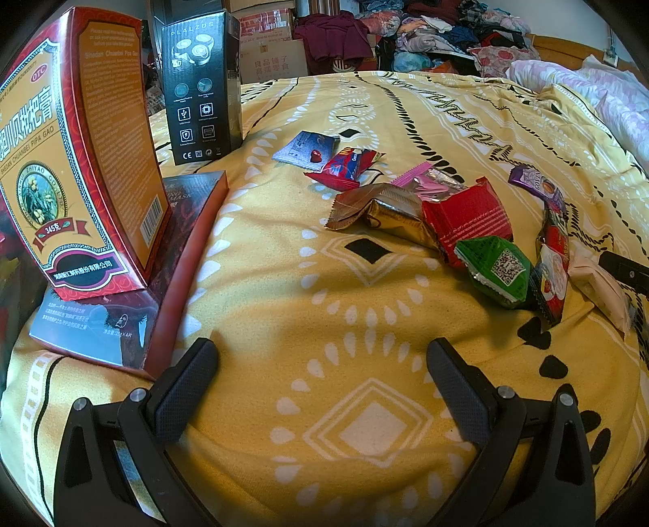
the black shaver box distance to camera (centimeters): 19
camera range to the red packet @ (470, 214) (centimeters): 12
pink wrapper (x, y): (426, 182)
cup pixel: not in the image
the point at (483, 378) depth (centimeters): 7
